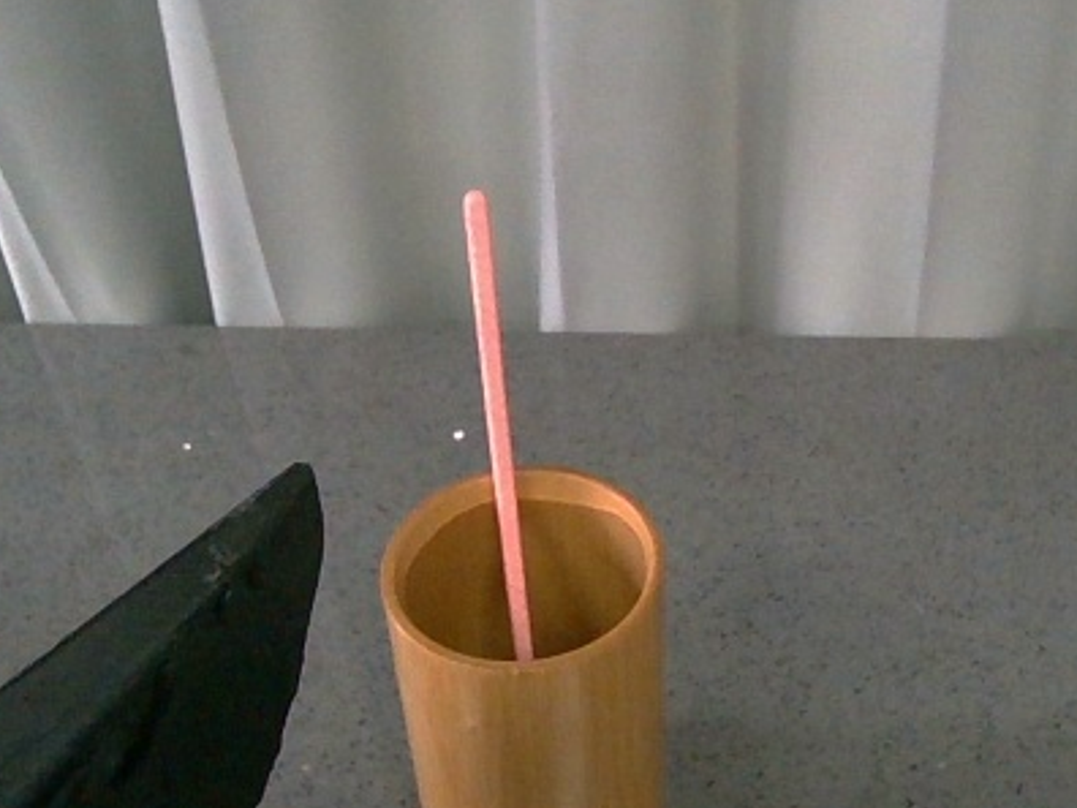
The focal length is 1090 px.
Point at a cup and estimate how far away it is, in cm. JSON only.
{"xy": [537, 754], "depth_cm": 29.6}
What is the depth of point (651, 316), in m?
0.651
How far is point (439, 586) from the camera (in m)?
0.334
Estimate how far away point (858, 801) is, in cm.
38.4
